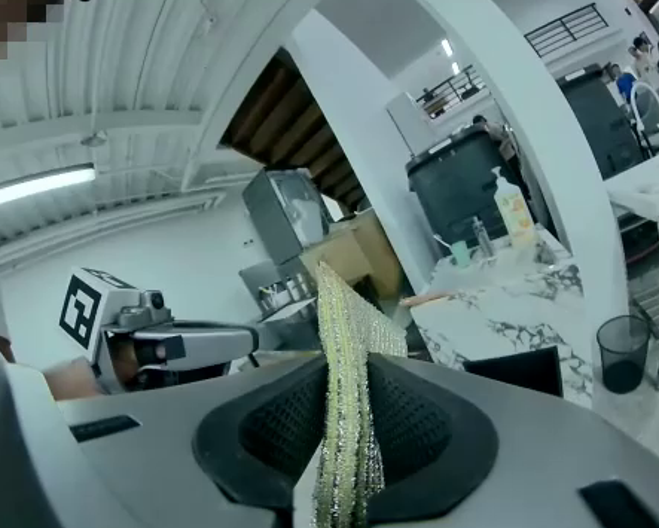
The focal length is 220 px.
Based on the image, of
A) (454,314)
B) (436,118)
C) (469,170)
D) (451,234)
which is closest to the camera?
(454,314)

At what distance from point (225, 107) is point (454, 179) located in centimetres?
202.7

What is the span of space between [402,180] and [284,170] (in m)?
1.13

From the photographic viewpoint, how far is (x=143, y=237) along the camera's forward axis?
8.941 ft

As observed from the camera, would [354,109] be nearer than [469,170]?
No

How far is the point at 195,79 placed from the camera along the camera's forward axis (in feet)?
4.82

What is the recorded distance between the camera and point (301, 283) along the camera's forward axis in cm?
162.3

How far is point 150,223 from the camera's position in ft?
9.27

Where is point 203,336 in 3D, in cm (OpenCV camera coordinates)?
(-10.4, 6.1, 17.4)

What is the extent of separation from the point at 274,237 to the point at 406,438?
214.9 centimetres

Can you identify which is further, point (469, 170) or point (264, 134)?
point (264, 134)

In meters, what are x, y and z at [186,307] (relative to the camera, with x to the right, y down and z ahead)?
(-1.954, 0.610, 2.876)

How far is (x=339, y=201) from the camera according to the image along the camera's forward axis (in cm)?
351.1

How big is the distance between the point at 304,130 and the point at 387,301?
2027 millimetres

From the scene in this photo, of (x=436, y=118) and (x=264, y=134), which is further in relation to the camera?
(x=436, y=118)

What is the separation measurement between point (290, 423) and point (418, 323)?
652mm

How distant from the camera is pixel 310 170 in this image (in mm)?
2850

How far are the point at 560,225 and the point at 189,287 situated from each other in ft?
12.32

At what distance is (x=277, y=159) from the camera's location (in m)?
2.64

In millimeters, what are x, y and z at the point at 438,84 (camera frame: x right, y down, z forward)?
(2731, -4651, 4379)

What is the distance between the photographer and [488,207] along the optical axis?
1.01 metres

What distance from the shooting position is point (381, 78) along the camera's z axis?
2.53 m

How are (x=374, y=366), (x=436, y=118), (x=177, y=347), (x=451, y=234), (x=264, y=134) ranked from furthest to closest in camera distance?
(x=436, y=118), (x=264, y=134), (x=451, y=234), (x=177, y=347), (x=374, y=366)
